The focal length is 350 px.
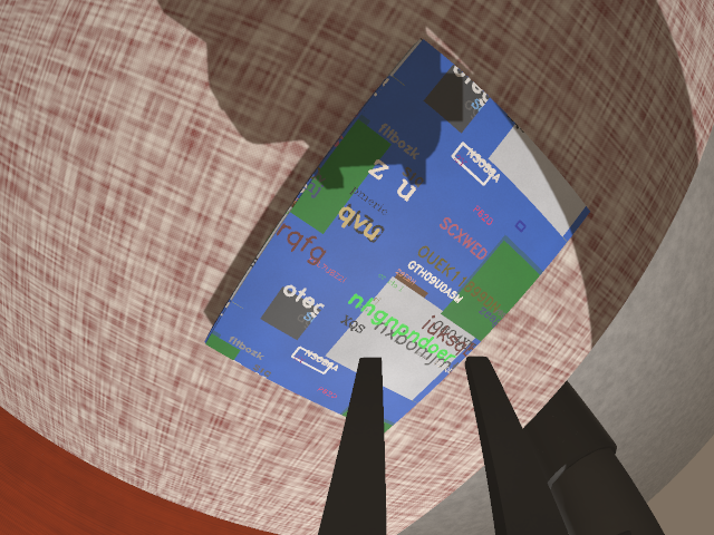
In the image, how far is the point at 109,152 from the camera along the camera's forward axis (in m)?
0.143

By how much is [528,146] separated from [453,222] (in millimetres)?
51

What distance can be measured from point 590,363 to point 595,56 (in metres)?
1.479

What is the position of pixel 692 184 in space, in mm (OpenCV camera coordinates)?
(1365, -339, 940)

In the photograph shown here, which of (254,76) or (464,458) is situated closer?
(254,76)

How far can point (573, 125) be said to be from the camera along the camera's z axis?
155 millimetres

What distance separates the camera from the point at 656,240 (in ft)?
0.614

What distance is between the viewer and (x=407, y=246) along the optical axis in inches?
6.19

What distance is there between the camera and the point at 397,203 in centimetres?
14.9

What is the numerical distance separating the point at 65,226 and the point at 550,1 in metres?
0.296

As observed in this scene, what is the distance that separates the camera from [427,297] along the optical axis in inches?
6.62

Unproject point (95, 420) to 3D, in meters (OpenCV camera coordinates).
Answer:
(-0.215, 0.126, 0.214)

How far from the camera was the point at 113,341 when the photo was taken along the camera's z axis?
18.5 cm

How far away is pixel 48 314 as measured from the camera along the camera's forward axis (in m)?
0.174

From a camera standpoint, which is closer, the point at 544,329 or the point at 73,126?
the point at 73,126

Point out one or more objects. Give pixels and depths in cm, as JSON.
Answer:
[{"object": "book", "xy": [401, 243], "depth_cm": 15.6}]

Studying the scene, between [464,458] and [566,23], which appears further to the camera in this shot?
[464,458]

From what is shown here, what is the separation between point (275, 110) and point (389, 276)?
0.306 ft
